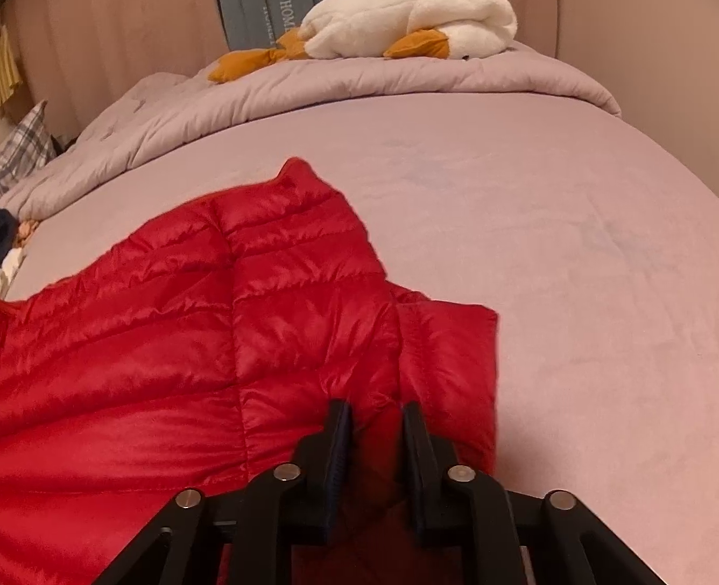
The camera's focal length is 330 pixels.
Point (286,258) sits 17 cm from the camera.
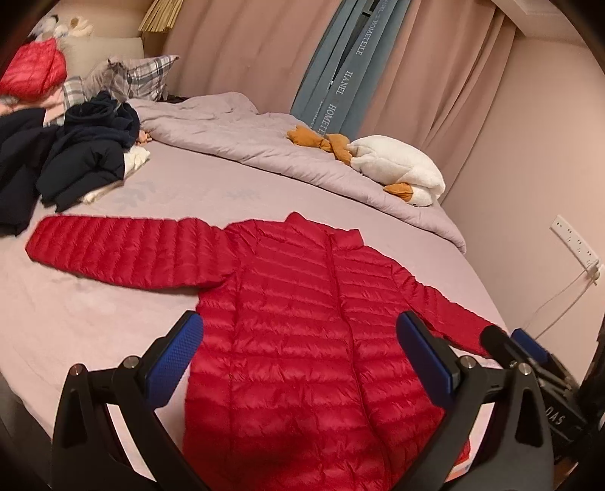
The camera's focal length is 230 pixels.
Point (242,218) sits 51 cm from the camera.
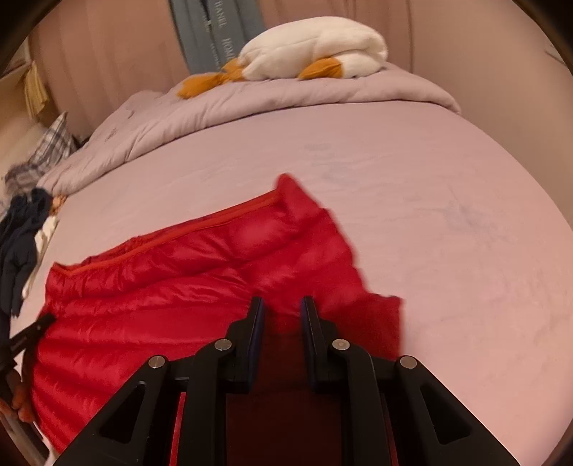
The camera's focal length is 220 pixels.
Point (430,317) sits 15 cm from the camera.
